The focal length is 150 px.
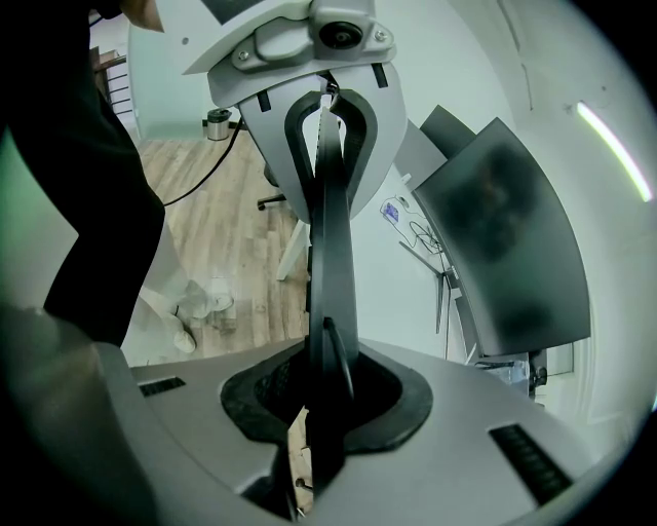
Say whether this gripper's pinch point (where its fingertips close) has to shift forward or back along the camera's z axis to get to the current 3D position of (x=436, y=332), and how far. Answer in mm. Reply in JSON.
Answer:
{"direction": "forward", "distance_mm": 318}

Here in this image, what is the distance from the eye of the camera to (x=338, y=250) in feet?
0.335

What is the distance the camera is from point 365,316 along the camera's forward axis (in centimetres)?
33.6

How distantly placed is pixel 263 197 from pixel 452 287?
1451 millimetres

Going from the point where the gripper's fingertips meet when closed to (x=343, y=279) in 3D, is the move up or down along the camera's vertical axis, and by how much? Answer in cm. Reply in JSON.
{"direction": "up", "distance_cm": 4.1}

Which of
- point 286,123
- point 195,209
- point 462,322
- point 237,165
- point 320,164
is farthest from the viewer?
point 237,165

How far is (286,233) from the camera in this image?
120.8 centimetres

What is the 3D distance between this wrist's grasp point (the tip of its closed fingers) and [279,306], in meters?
0.968

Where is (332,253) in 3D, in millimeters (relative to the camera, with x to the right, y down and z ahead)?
(2, -5, 101)

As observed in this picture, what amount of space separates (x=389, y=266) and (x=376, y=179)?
1.226 ft

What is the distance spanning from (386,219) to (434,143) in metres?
0.726

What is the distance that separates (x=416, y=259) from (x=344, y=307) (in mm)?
522

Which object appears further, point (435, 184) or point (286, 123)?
point (435, 184)

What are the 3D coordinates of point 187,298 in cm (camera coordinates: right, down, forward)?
(-81.9, 21.5, 69.6)

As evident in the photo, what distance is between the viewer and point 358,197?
0.362 ft

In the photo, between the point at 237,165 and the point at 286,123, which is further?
the point at 237,165

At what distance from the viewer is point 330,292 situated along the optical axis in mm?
93

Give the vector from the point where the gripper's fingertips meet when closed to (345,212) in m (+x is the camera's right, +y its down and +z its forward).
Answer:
(0.019, -0.090, 0.006)

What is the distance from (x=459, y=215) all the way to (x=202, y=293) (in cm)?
124.0

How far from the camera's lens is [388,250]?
1.525 feet

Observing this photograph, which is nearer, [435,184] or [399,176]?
[435,184]

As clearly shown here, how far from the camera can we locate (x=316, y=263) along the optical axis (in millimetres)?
98

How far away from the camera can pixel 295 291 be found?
1068 mm

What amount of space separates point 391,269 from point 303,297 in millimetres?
773

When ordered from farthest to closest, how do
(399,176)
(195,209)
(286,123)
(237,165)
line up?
(237,165)
(195,209)
(399,176)
(286,123)

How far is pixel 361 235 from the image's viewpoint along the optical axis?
436 millimetres

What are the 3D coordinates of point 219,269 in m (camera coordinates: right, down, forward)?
(-0.726, 0.056, 0.895)
